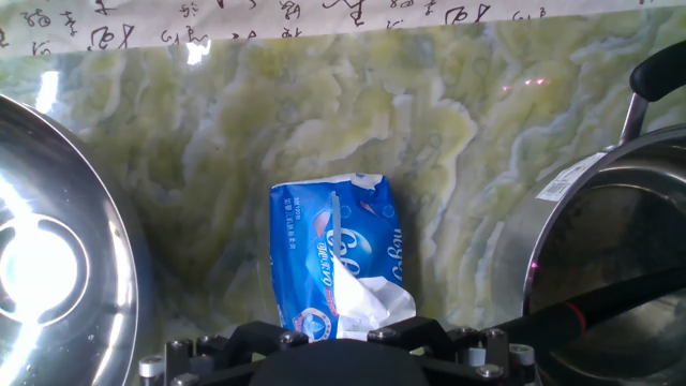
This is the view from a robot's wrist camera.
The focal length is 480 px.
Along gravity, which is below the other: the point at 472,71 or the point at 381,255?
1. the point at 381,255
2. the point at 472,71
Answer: 2.
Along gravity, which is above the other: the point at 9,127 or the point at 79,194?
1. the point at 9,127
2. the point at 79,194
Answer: 1.
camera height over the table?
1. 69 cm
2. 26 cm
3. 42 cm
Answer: 3.
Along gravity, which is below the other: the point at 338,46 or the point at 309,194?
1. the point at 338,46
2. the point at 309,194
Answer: 1.
